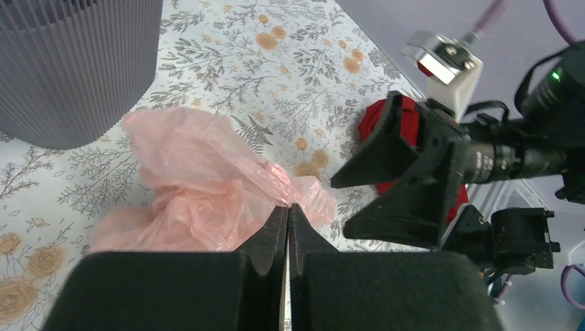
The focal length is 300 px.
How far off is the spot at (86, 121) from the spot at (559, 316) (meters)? 0.839 meters
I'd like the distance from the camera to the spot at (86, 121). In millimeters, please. 324 millimeters
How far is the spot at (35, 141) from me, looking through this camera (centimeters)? 32.2 centimeters
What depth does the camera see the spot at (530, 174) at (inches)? 10.1 inches
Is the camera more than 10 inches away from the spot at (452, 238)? yes
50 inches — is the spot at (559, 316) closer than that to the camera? yes
